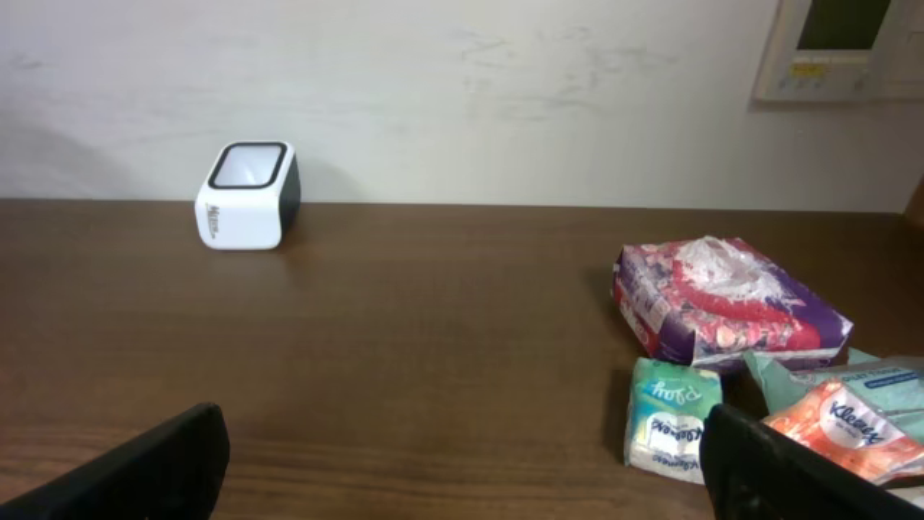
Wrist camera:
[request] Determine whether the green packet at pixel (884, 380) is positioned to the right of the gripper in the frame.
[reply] yes
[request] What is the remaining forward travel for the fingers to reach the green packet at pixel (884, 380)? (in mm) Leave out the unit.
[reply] 151
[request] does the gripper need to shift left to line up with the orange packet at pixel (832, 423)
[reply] no
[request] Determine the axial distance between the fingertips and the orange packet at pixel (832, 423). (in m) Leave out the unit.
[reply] 0.118
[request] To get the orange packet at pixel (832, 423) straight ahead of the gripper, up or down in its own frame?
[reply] down
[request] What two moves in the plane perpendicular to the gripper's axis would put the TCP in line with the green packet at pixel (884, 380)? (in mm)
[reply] right: 252, down: 109
